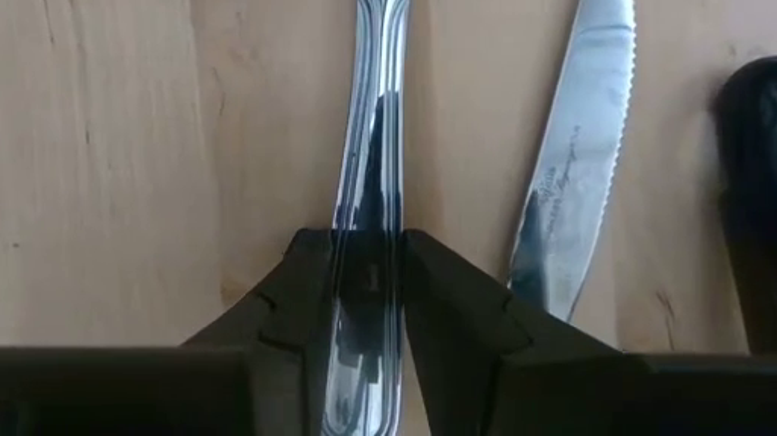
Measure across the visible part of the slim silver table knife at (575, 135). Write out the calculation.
Real size ≈ 1.6 cm
Endpoints: (546, 128), (618, 146)
Apparent size = √((618 − 546)² + (146 − 128)²) = 74 px
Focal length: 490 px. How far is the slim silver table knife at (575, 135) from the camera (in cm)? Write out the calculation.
Distance from the camera = focal length × real size ÷ apparent size = 490 × 1.6 ÷ 74 = 10.6 cm
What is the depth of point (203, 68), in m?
0.10
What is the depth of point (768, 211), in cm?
9.6
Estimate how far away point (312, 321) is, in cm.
6.5
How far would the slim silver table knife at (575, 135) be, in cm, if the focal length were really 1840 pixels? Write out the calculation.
Distance from the camera = focal length × real size ÷ apparent size = 1840 × 1.6 ÷ 74 = 39.8 cm
